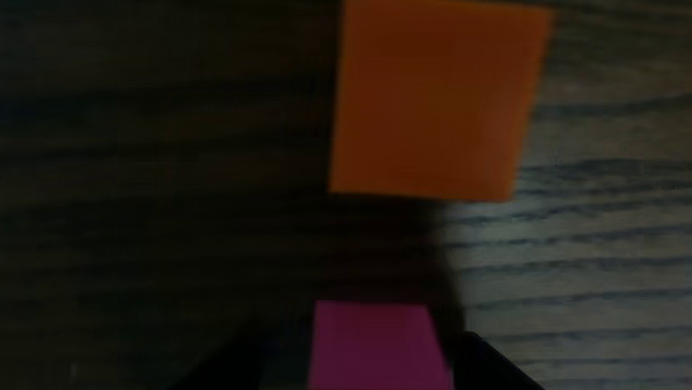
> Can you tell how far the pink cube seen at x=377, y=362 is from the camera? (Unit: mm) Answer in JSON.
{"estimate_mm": 76}
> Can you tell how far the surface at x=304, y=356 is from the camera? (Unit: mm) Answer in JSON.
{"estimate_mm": 98}
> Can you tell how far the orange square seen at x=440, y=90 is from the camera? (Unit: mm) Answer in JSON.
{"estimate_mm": 52}
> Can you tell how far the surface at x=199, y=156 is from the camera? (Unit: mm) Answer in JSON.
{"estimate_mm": 82}
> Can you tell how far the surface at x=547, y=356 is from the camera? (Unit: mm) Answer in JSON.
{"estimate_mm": 100}
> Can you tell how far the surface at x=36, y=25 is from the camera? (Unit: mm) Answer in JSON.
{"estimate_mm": 73}
